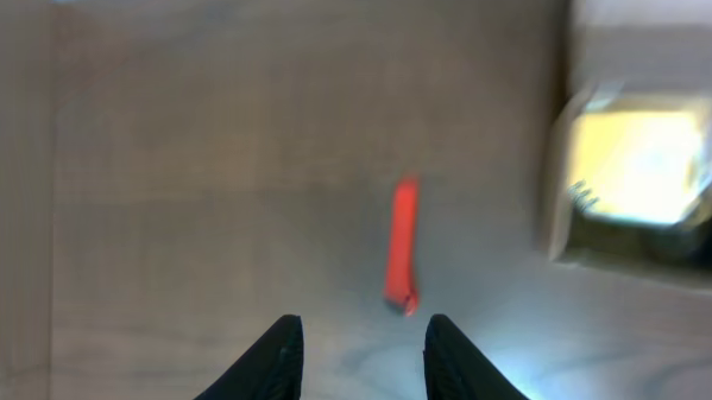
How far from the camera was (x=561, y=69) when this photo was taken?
1.298ft

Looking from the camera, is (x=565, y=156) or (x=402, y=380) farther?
(x=402, y=380)

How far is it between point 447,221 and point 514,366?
0.542 ft

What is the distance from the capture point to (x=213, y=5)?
1.768 feet

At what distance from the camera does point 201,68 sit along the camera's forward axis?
1.774 feet

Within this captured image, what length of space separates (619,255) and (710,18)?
235 millimetres

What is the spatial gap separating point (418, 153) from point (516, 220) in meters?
0.13

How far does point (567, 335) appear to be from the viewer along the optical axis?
0.38m

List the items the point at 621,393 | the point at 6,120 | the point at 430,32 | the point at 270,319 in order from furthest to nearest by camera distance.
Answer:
the point at 6,120 → the point at 270,319 → the point at 430,32 → the point at 621,393

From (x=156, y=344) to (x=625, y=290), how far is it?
0.58 meters

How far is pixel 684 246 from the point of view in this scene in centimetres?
35.4

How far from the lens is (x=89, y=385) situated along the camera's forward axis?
1.903ft

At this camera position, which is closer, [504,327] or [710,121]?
[710,121]

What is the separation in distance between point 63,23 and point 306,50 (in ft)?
1.48

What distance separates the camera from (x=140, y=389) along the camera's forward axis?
21.66 inches

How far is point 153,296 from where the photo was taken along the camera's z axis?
0.55 m

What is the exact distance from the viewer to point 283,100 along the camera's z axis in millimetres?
496

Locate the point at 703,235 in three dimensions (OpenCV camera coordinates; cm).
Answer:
(32.1, 3.3, 34.9)

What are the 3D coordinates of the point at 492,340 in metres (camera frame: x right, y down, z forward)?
(0.145, 0.149, 0.406)

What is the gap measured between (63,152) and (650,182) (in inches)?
30.22

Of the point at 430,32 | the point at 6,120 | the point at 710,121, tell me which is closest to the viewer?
the point at 710,121

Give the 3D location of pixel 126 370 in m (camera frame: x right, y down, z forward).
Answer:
(-0.333, 0.248, 0.559)

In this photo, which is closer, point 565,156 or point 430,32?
point 565,156
